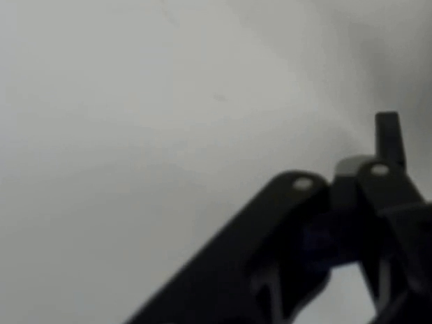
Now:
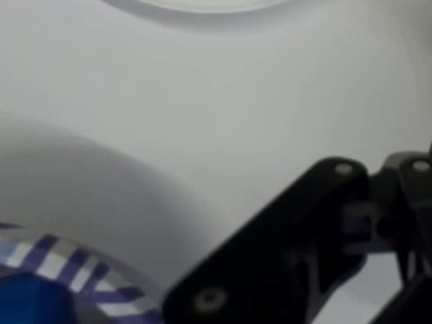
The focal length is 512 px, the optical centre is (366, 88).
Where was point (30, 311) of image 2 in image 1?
out of view
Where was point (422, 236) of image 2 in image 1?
on the gripper
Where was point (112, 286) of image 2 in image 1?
out of view
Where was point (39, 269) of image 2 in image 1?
out of view
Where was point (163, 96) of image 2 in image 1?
out of view
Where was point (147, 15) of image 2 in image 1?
out of view
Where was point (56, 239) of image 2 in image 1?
out of view
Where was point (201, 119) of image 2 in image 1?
out of view
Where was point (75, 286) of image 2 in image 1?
out of view
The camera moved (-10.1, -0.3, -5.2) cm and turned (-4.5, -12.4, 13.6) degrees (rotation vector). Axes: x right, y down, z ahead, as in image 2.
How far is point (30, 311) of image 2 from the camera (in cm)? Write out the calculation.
Match in image 1: out of view, so can't triangulate
Estimated depth ≈ 17.9 cm
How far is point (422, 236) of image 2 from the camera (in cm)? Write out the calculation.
Match in image 1: it moves with the camera, so can't triangulate
Estimated depth ≈ 9.6 cm
